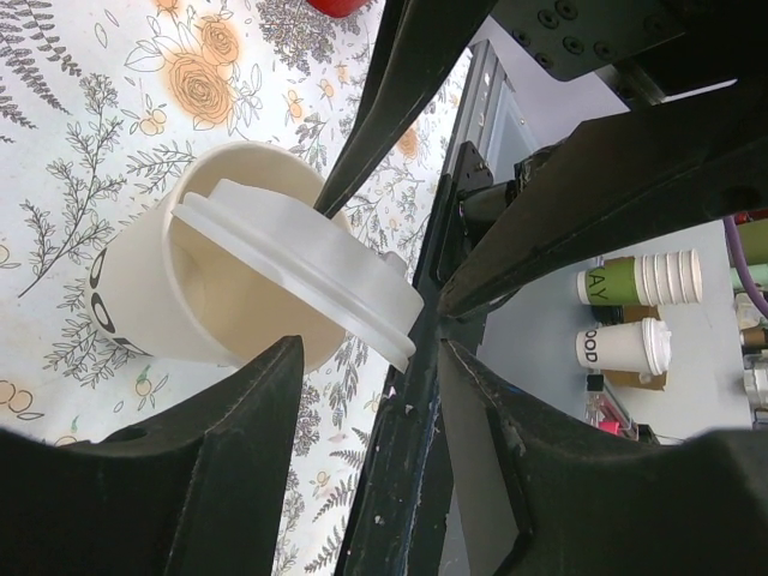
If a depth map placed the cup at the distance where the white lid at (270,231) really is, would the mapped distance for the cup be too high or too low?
Too low

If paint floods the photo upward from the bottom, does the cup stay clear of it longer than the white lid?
No

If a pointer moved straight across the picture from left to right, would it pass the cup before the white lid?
No

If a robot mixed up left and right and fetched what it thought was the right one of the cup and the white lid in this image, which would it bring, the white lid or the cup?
The white lid

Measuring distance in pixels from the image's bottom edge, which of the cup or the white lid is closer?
The cup

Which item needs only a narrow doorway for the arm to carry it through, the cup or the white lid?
The white lid

